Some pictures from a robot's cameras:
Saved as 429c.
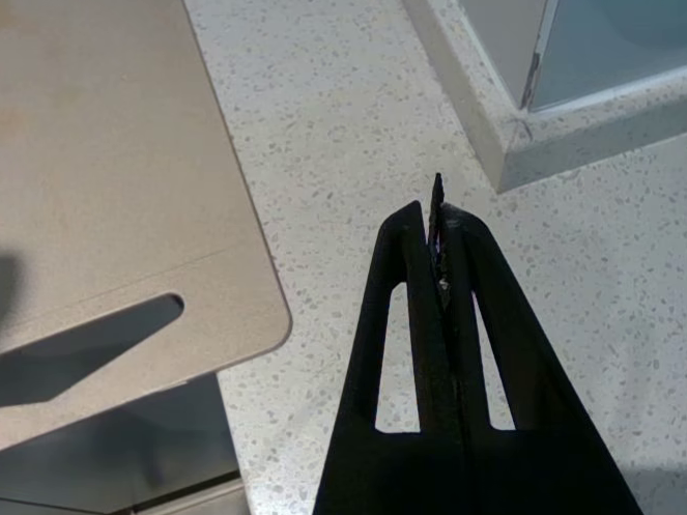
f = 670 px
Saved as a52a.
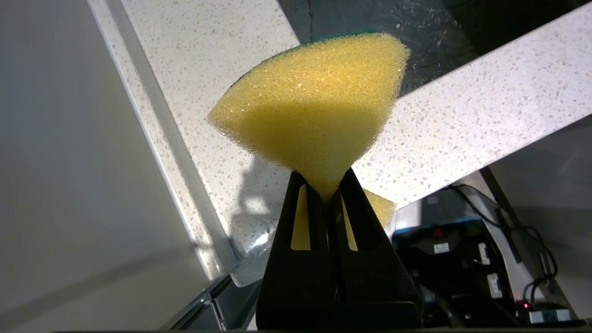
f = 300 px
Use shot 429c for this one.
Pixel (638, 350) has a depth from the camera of 323mm.
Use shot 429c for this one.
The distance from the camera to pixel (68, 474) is 719mm.
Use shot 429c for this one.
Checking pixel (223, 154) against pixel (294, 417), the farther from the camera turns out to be pixel (223, 154).
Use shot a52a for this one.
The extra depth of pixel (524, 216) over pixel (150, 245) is 743mm.
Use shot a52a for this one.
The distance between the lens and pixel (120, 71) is 273mm.
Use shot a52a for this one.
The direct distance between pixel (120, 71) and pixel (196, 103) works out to 73mm.
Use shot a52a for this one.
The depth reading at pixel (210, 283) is 250mm.
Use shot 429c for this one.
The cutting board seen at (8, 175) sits 384mm from the camera.
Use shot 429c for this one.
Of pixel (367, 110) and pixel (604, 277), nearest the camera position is pixel (604, 277).
